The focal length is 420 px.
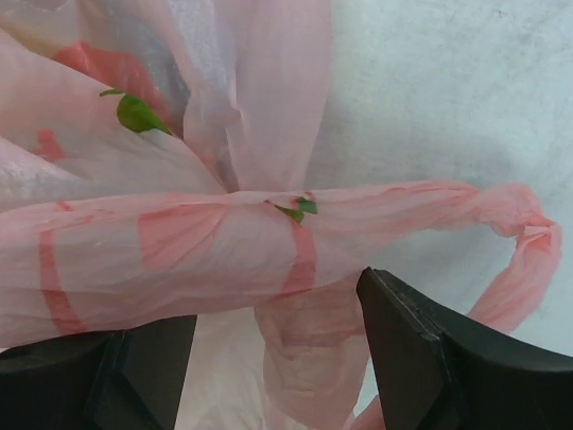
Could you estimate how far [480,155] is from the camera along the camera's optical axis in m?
0.194

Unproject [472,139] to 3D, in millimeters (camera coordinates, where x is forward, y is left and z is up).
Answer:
(192, -85, 34)

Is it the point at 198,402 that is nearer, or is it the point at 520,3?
the point at 520,3

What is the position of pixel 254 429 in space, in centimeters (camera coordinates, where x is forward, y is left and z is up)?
(21.8, 1.7, -11.3)

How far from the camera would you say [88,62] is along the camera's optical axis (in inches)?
6.80

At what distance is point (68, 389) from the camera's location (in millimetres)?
64

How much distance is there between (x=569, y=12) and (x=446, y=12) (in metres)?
0.053

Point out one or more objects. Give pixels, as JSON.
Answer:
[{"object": "handle band", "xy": [293, 231]}]

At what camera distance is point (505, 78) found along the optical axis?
185mm

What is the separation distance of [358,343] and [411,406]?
2.63 inches

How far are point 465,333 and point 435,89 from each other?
0.434ft

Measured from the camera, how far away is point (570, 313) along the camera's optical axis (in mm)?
217

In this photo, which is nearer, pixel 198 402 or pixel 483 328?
pixel 483 328

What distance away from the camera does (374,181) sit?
19.5 cm

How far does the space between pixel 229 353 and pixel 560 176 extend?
7.17 inches

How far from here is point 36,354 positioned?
7.2cm

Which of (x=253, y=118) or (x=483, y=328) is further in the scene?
(x=253, y=118)

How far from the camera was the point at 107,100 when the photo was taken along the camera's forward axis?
0.153 metres
